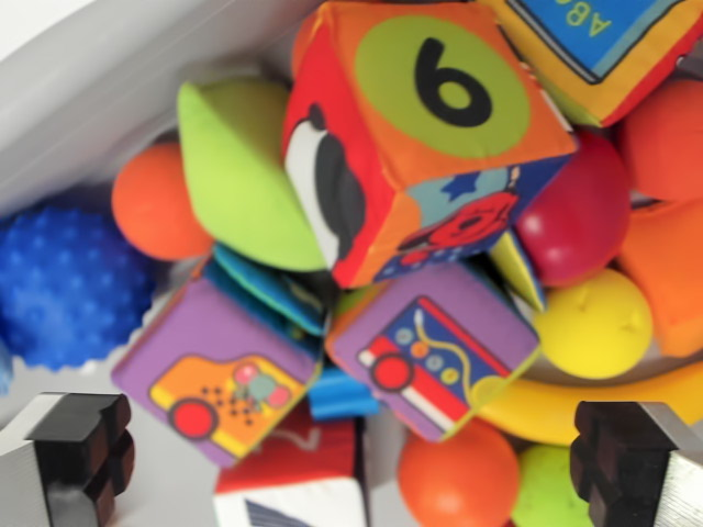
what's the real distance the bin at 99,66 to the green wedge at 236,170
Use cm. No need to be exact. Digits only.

7

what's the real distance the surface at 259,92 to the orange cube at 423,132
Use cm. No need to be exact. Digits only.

12

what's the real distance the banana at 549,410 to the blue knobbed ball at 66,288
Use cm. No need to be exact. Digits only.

28

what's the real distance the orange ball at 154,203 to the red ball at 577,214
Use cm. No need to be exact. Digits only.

20

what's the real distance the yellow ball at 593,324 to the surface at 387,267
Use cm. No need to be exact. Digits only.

14

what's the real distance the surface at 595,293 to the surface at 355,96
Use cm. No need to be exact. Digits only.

19

